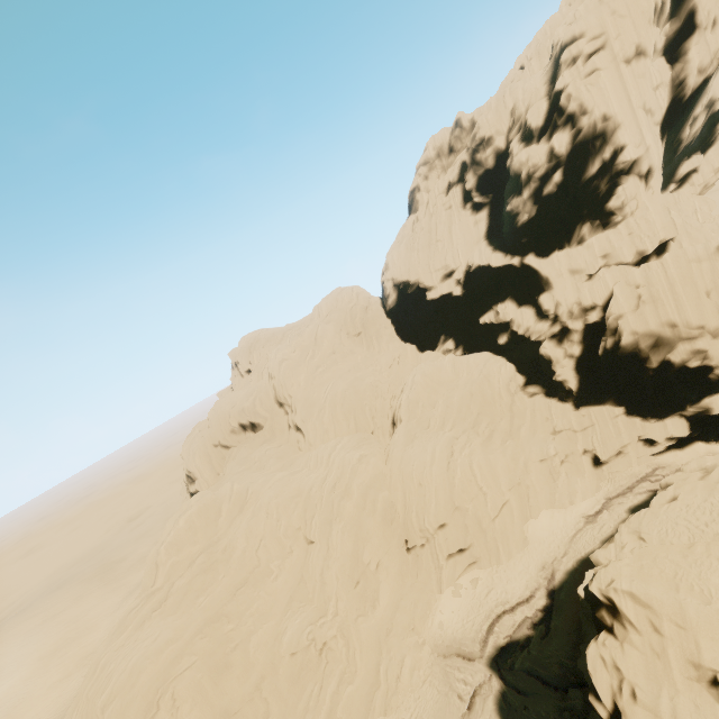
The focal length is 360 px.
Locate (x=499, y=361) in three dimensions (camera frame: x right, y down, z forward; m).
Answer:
(16.24, 0.20, 41.75)

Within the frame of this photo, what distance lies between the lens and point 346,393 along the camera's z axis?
1709 inches

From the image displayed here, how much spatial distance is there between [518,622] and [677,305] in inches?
1068

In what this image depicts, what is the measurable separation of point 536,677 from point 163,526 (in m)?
78.2

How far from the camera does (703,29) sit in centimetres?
2805

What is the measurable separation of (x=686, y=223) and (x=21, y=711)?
8075 centimetres

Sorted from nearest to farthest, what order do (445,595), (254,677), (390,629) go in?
(254,677) < (390,629) < (445,595)

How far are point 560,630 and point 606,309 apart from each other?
996 inches

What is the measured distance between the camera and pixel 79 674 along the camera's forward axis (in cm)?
4038

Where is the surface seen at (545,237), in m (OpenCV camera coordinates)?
(18.80, -12.32, 36.34)

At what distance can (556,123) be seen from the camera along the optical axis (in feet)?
105

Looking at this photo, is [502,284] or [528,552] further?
[502,284]

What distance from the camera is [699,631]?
12.0 m

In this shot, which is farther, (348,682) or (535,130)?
(535,130)

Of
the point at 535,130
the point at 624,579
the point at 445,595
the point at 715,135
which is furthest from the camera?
the point at 715,135

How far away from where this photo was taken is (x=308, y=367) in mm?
49062

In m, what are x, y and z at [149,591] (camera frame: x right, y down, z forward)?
(-17.17, 19.02, 29.47)

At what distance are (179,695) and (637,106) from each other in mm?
54693

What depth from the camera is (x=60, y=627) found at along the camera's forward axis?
48.8 m

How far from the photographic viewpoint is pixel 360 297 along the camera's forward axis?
56969 millimetres

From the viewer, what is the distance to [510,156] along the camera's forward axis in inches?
1468

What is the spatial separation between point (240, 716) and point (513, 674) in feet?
59.9

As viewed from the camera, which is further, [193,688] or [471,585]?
[471,585]
